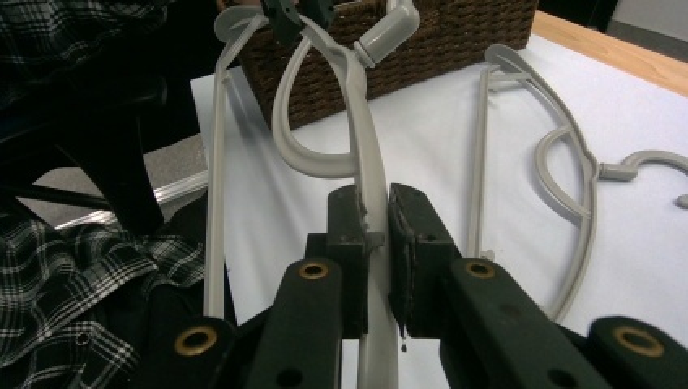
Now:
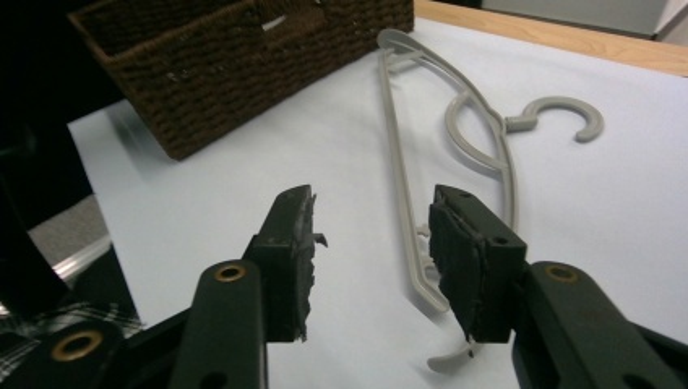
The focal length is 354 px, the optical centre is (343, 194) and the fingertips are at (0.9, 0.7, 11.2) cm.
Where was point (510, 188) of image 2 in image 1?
[586, 236]
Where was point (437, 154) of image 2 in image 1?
[519, 185]
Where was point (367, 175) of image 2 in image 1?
[444, 189]
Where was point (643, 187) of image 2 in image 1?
out of view
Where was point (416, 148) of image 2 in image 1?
[498, 173]
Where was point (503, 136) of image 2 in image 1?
[593, 182]
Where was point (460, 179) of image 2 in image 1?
[537, 215]
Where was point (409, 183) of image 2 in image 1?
[484, 207]
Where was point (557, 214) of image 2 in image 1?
[630, 274]
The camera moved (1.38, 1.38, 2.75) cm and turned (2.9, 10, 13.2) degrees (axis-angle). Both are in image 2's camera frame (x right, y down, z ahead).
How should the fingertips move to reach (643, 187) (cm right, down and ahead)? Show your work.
In image 1: out of view, so can't triangulate
Depth by eye ~ 26.1 cm
Right of the camera ~ 22.4 cm
Down from the camera ~ -0.5 cm
From the fingertips = (right, down, depth) - fingertips = (22.4, -0.5, 26.1) - (0.9, 0.7, 11.2) = (21.5, -1.2, 14.9) cm
Between the fingers? no
